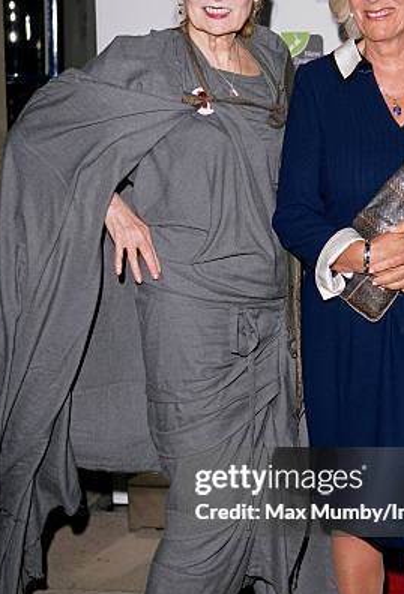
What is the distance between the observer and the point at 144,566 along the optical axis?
4.13 meters

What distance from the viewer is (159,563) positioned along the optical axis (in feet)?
9.40

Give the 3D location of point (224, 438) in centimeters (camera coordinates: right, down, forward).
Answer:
(5, 31, 286)

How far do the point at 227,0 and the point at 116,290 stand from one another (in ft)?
2.44

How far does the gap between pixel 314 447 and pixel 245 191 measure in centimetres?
58

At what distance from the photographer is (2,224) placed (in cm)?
297

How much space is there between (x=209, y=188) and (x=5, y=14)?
326cm

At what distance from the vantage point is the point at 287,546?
3.06 meters

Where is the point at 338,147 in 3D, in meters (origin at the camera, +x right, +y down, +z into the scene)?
(0.28, -0.31, 2.72)

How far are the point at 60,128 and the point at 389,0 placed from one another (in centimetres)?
76

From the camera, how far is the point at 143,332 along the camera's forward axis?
2928 mm

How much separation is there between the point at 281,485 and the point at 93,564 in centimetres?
135

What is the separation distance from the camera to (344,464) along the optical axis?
9.35ft

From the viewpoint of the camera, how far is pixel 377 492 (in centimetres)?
282

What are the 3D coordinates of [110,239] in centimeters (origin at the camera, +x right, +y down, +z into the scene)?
(-21, -13, 306)

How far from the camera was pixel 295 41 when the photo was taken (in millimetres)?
4130

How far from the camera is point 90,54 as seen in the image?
30.6 feet

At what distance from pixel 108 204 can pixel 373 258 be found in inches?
23.8
